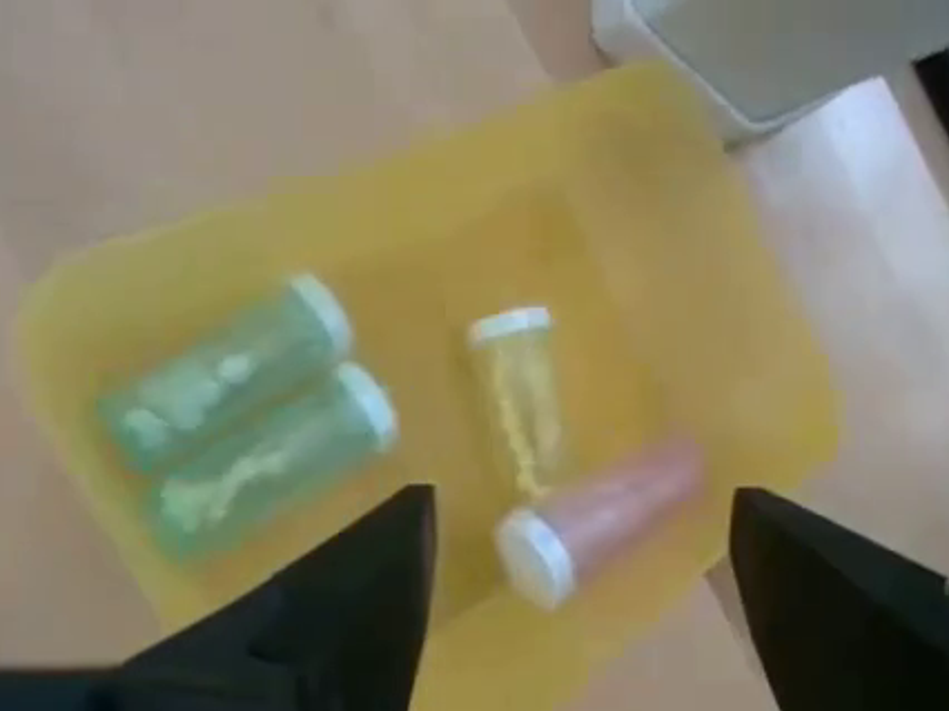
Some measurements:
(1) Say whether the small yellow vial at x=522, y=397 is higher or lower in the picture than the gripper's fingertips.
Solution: The small yellow vial at x=522, y=397 is higher in the picture.
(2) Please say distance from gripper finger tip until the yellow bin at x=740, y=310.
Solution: I estimate 15.2 centimeters.
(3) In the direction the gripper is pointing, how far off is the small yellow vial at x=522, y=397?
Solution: Estimated 13.6 centimeters.
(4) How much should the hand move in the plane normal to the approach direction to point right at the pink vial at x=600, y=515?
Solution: It's 1.8 centimeters right and 5.9 centimeters down in the gripper's frame.
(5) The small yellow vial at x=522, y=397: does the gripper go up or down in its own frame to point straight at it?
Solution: Go down.
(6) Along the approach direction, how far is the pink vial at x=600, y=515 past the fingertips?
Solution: Looks like 10.5 centimeters.
